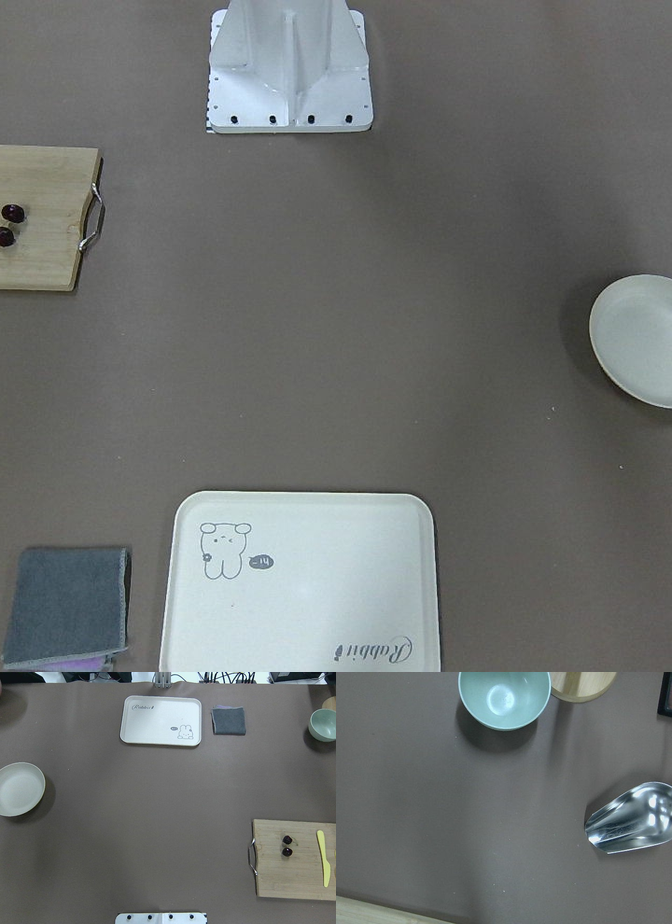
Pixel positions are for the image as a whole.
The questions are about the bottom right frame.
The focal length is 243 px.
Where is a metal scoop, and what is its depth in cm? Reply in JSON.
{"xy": [630, 824], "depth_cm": 39.3}
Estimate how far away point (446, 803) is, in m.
0.393
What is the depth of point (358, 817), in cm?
38.3
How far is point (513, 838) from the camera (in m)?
0.398
